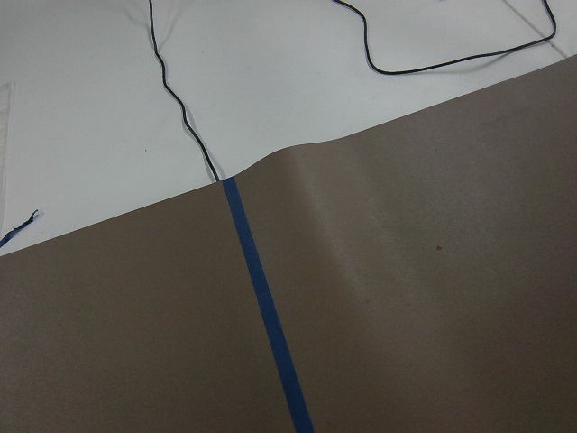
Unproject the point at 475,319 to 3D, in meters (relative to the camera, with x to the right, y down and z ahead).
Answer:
(0.113, 0.061, 0.254)

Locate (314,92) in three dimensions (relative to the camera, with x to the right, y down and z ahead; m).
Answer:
(0.031, -0.157, 0.521)

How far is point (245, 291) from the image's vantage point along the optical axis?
28.5cm

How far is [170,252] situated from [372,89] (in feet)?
1.08

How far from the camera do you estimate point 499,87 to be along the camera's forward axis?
342 millimetres

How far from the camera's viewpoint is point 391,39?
1.803ft

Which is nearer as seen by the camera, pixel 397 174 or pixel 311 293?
pixel 311 293

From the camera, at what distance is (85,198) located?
0.49 metres

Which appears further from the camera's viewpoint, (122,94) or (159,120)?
(122,94)

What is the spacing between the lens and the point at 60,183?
1.654 feet

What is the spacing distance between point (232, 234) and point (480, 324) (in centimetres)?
17.6

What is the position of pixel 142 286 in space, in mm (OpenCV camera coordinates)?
(-104, 48, 300)

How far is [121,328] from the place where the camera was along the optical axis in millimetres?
286

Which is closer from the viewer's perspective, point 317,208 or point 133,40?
point 317,208

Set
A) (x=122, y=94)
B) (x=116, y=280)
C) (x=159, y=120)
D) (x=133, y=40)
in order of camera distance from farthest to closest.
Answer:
(x=133, y=40)
(x=122, y=94)
(x=159, y=120)
(x=116, y=280)

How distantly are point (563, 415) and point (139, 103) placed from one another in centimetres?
54.5

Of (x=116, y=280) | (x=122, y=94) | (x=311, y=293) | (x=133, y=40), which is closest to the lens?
(x=311, y=293)

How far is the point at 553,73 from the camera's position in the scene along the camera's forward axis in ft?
1.12

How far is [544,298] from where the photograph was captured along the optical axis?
10.03 inches

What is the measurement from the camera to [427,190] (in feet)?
1.00

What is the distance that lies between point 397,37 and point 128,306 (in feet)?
1.54

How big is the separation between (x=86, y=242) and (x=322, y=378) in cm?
20.8

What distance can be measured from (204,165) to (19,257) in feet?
0.71
